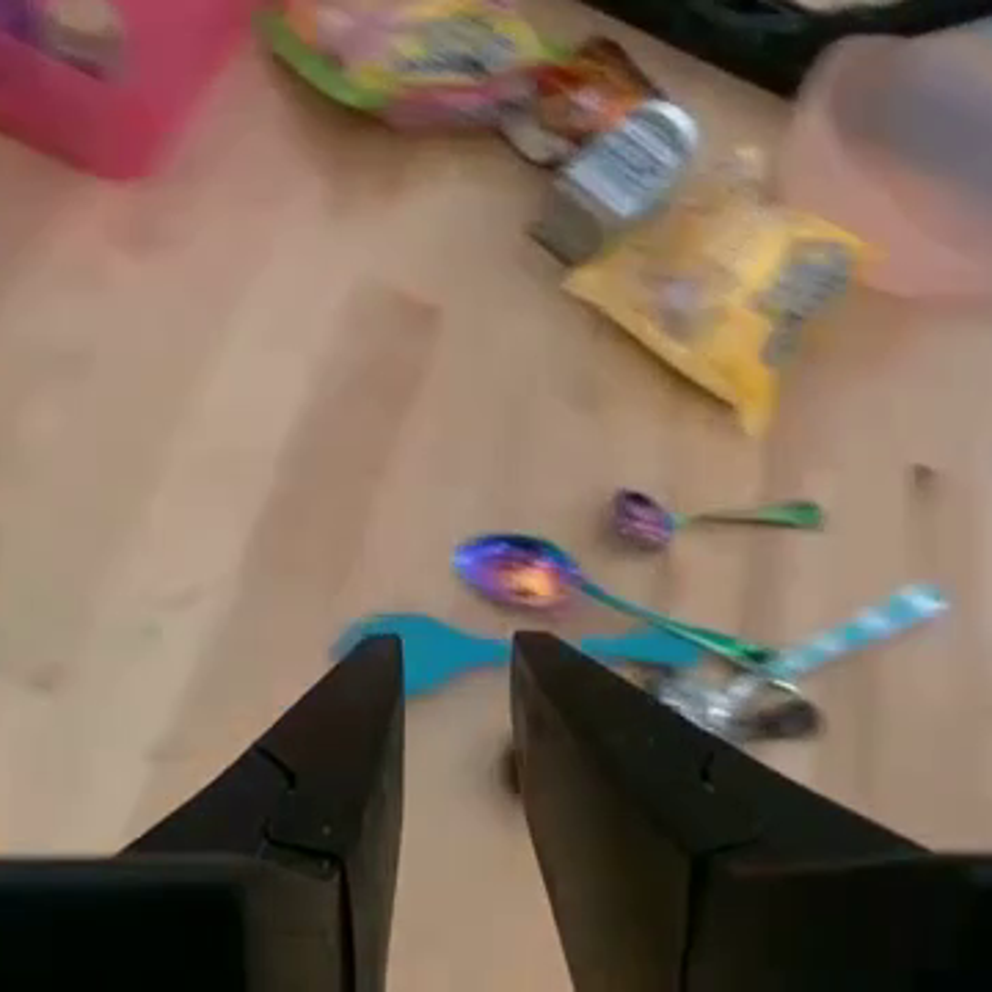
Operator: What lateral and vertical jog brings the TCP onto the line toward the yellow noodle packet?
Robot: Just 17.2 centimetres right and 1.1 centimetres up.
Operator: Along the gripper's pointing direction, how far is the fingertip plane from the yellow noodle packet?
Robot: Approx. 37.3 centimetres.
